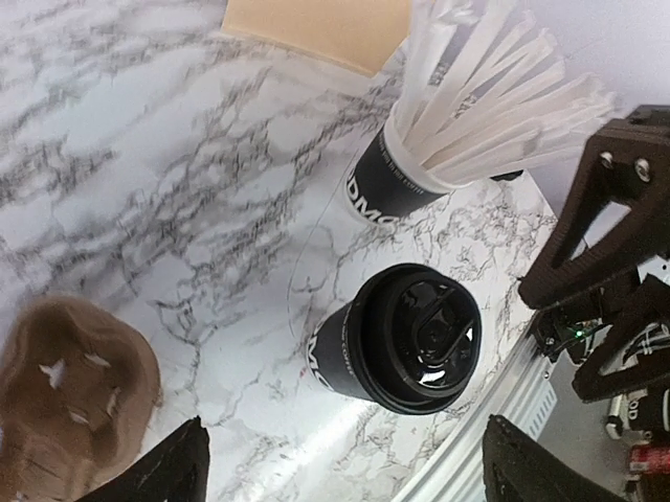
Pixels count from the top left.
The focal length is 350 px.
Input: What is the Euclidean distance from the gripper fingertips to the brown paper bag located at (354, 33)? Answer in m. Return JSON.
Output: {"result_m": 0.421}
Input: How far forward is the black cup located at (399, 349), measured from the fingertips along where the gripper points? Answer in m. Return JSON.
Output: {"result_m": 0.075}
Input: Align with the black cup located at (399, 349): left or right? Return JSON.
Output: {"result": "right"}
